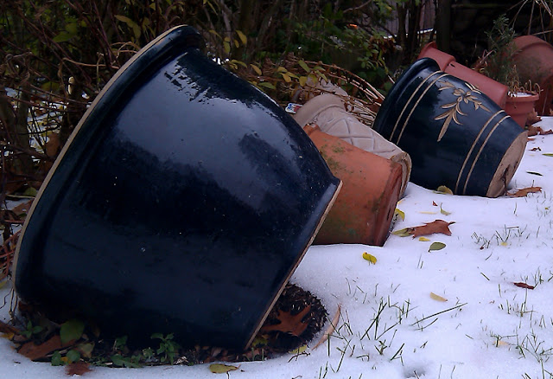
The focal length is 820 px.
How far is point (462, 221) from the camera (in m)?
1.781
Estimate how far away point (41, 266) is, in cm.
124.9
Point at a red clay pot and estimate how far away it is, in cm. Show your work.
Position in the image: (358, 192)
Edge pixels: (346, 142), (370, 244)
Apparent size = sqrt((370 - 346)^2 + (244 - 142)^2) = 105 px
True size ≈ 21.0 cm
Depth = focal length * true size / apparent size = 820 * 21.0 / 105 = 164.0 cm
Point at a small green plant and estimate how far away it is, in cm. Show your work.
Position in the image: (501, 54)
Edge pixels: (498, 17), (510, 92)
Apparent size = sqrt((510 - 498)^2 + (92 - 17)^2) = 76 px
True size ≈ 26.1 cm
Depth = focal length * true size / apparent size = 820 * 26.1 / 76 = 281.6 cm
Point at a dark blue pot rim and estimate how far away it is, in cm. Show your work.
Position in the image: (113, 95)
Edge pixels: (15, 282), (181, 25)
Apparent size = sqrt((181 - 15)^2 + (282 - 25)^2) = 306 px
True size ≈ 46.8 cm
Depth = focal length * true size / apparent size = 820 * 46.8 / 306 = 125.4 cm
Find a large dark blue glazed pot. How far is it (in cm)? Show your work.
Position in the image: (175, 203)
Edge pixels: (54, 312), (274, 102)
Apparent size = sqrt((274 - 54)^2 + (312 - 102)^2) = 304 px
True size ≈ 46.7 cm
Depth = focal length * true size / apparent size = 820 * 46.7 / 304 = 126.0 cm
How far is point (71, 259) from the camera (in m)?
1.244
